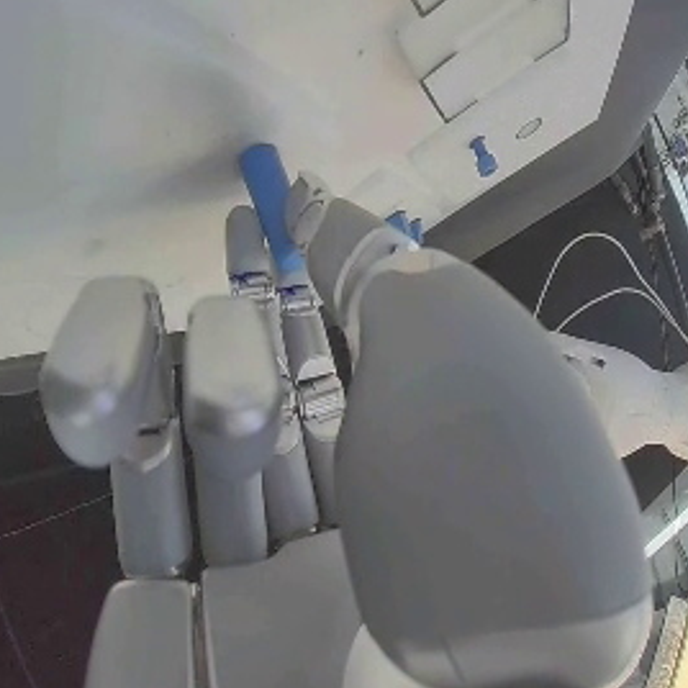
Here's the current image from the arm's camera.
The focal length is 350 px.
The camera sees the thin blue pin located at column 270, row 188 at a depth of twelve centimetres.
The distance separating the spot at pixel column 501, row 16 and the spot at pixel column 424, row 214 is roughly twenty centimetres.
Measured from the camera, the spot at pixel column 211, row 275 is twenty-two centimetres away.
